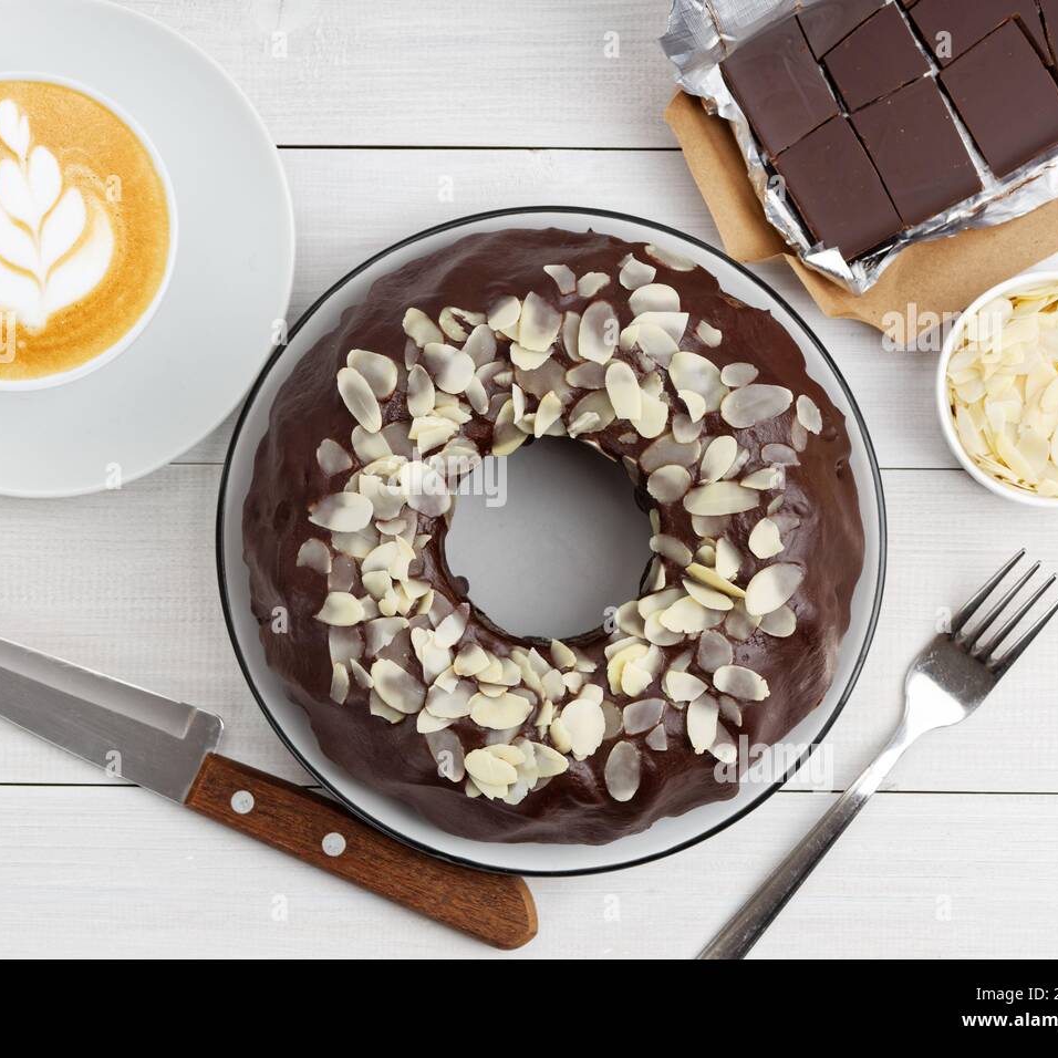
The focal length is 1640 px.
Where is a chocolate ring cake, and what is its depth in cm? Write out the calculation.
Pixel: (683, 467)
Opposite edges: (273, 670), (830, 402)
Span in the image = √((830 - 273)² + (670 - 402)²) = 618 px
Real span ≈ 17.5 cm
Distance from the camera = focal length × real span / span in the image = 1640 × 17.5 / 618 = 46.4 cm
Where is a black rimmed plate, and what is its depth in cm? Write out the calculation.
Pixel: (407, 817)
Opposite edges: (258, 379), (810, 747)
Span in the image = √((810 - 258)² + (747 - 379)²) = 663 px
Real span ≈ 20.3 cm
Distance from the camera = focal length × real span / span in the image = 1640 × 20.3 / 663 = 50.2 cm
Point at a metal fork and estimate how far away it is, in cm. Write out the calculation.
Pixel: (925, 712)
Opposite edges: (721, 956), (1040, 564)
Span in the image = √((1040 - 721)² + (956 - 564)²) = 505 px
Real span ≈ 16.7 cm
Distance from the camera = focal length × real span / span in the image = 1640 × 16.7 / 505 = 54.2 cm
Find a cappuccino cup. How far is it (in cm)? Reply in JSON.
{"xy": [11, 238], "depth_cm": 48.0}
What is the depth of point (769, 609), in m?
0.459
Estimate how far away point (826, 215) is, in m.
0.520
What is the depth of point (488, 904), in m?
0.528
